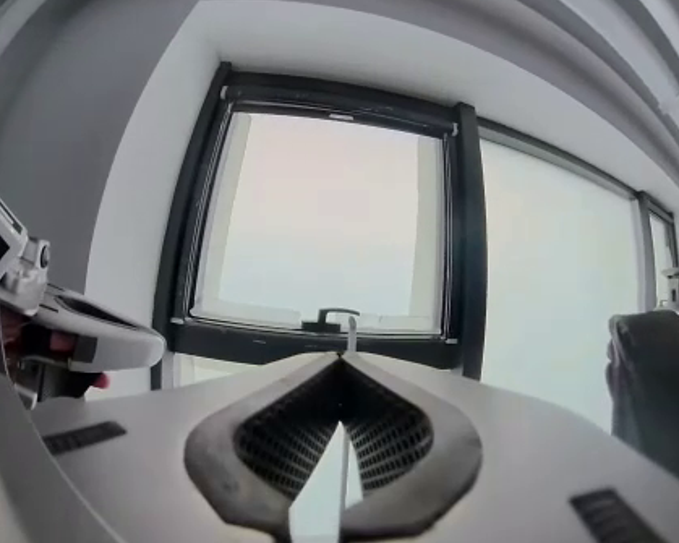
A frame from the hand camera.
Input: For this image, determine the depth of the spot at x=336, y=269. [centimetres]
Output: Roughly 77 cm.
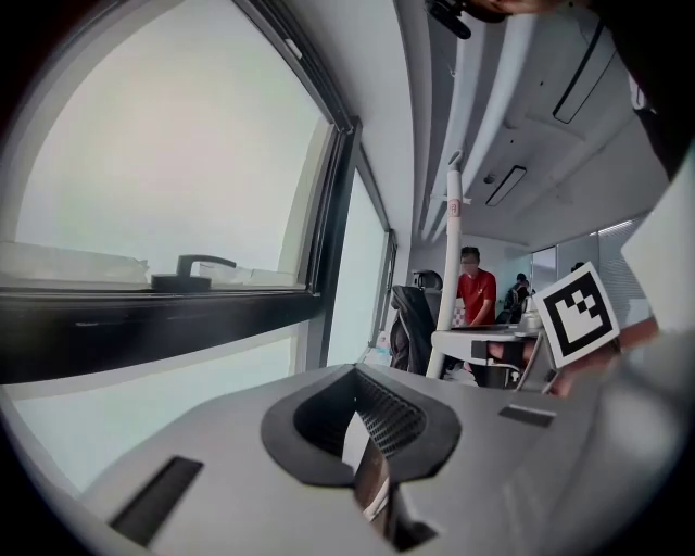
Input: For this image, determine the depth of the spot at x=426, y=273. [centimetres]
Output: Roughly 115 cm.
